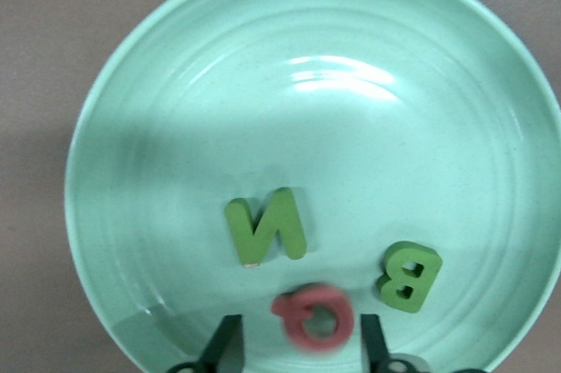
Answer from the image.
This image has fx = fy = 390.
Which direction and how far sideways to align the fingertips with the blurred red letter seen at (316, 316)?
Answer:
0.006 m to the right, more or less.
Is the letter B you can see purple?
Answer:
No, it's green.
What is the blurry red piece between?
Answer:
Your two black gripper fingers.
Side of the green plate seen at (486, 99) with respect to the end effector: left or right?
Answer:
The green plate seen at (486, 99)? right.
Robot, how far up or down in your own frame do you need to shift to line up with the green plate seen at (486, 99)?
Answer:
Offset is 0.097 m up.
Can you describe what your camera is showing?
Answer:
Two green letter shapes lie in a round mint-green dish, with a blurry red ring-shaped piece between my black gripper fingers.
